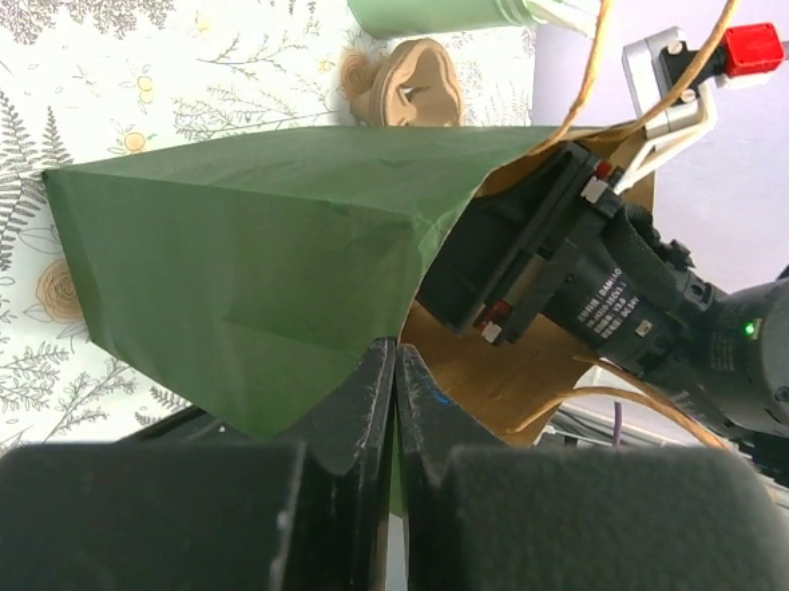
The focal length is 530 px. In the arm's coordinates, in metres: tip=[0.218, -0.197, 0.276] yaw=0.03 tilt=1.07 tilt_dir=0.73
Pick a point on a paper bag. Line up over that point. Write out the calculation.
Paper bag: at (241, 265)
Going straight down, the gripper lands at: (28, 246)
Gap right in the image ≈ 0.017 m
Gap up in the image ≈ 0.009 m (measured in the arm's xy plane; from this camera angle, the point appears below the landing spot)
Image right, in the arm's axes = (cos(yaw), sin(yaw)) = (cos(0.03), sin(0.03)) = (1.000, 0.030)
Image up, in the arm's axes = (-sin(yaw), cos(yaw)) = (-0.030, 1.000)
Move = gap right · image right + gap up · image up = 0.017 · (1.000, 0.030) + 0.009 · (-0.030, 1.000) = (0.017, 0.010) m
New position = tip + move = (0.218, -0.197) + (0.017, 0.010) = (0.235, -0.187) m
Length of the move = √(0.017² + 0.010²) = 0.01972 m
Lined up before the move (within 0.02 m)? 0.01972 < 0.02, so yes
